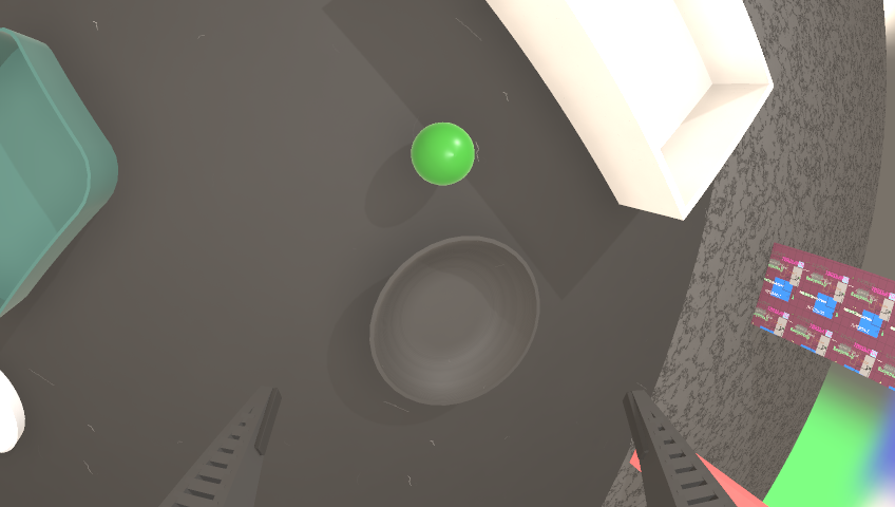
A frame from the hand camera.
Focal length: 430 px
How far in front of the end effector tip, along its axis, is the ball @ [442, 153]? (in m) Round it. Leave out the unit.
0.19
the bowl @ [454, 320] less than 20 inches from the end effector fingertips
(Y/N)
Y
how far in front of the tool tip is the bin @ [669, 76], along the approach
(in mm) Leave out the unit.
340
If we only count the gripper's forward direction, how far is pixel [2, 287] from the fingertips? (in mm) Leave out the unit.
74
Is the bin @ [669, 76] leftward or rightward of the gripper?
right
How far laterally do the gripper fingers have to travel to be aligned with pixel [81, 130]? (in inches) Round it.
left: 9
